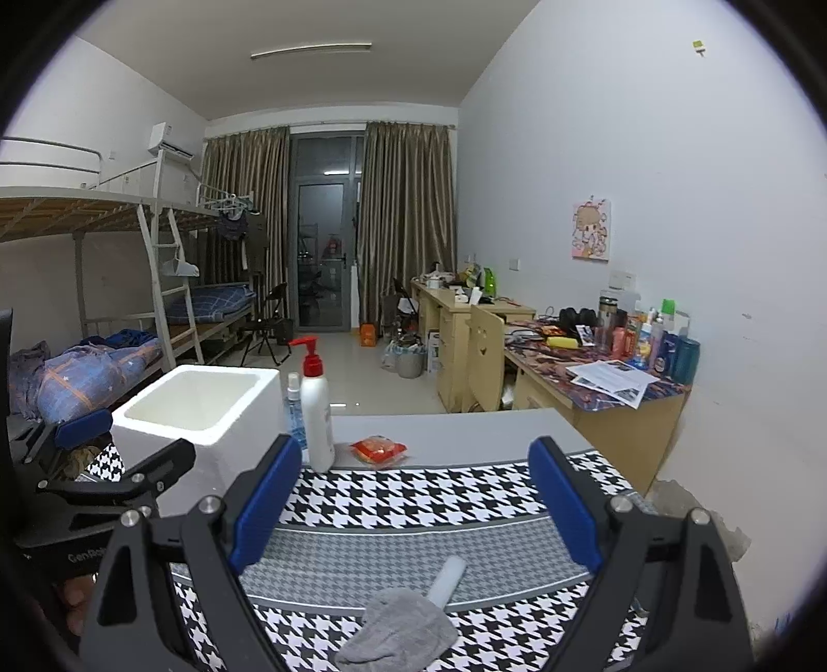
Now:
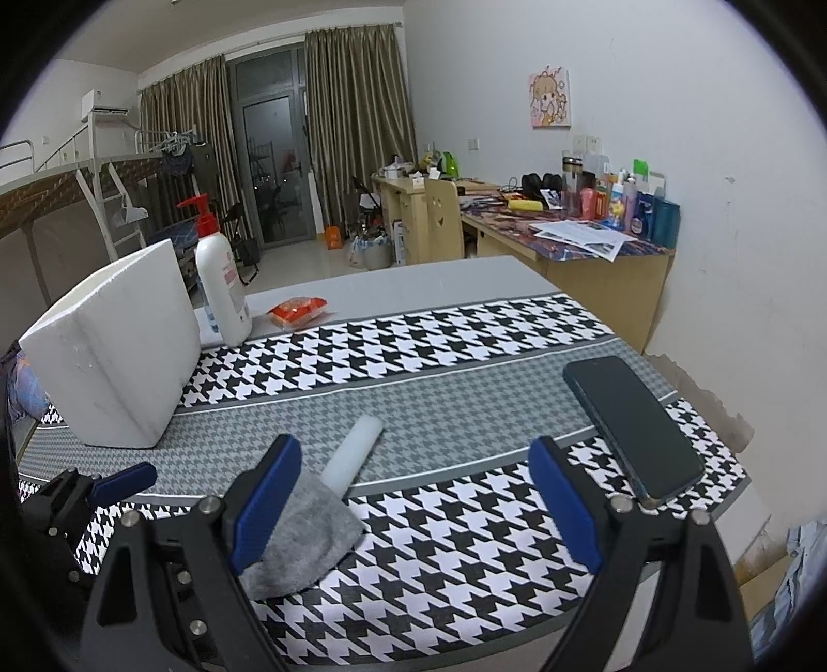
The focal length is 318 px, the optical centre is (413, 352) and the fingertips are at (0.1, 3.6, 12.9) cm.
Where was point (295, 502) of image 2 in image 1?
[421, 618]
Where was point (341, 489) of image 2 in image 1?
[441, 607]
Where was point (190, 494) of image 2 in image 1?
[304, 602]
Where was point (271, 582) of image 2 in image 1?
[395, 668]
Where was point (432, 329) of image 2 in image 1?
[494, 483]
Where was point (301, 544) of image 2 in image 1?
[420, 644]
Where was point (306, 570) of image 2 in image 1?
[421, 660]
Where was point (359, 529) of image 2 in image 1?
[456, 633]
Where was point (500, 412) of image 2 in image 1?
[546, 555]
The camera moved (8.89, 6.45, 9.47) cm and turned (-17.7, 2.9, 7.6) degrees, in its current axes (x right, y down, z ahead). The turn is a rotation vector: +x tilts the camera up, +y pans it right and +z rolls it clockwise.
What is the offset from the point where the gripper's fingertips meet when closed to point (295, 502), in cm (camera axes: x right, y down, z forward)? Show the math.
In image 1: (421, 618)
Lens distortion: too large to triangulate
Depth by eye ≈ 15.9 cm
Right of the camera ≈ -6.8 cm
Down from the camera ≈ 8.6 cm
Offset = (right, down, depth) - fingertips = (-6.8, 8.6, 15.9) - (0.1, 3.6, 12.9) = (-6.9, 5.0, 3.0) cm
Would closing now pinch that exact spot? no
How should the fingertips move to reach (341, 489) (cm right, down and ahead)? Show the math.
In image 1: (441, 607)
Lens distortion: too large to triangulate
Depth by eye ≈ 19.7 cm
Right of the camera ≈ -4.9 cm
Down from the camera ≈ 9.3 cm
Offset = (right, down, depth) - fingertips = (-4.9, 9.3, 19.7) - (0.1, 3.6, 12.9) = (-5.0, 5.7, 6.8) cm
Would closing now pinch that exact spot? no
